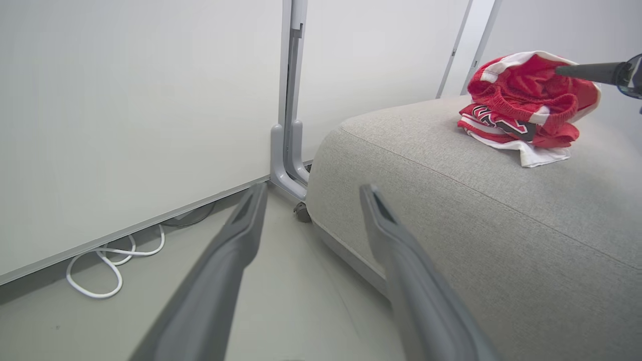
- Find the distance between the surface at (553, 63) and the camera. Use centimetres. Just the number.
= 33.9
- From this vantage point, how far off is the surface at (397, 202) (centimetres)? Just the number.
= 38.2
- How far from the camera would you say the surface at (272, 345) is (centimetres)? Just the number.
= 43.7
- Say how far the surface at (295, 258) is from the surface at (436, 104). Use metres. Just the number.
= 0.528
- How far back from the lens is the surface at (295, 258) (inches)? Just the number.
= 24.0
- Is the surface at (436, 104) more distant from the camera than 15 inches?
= Yep.
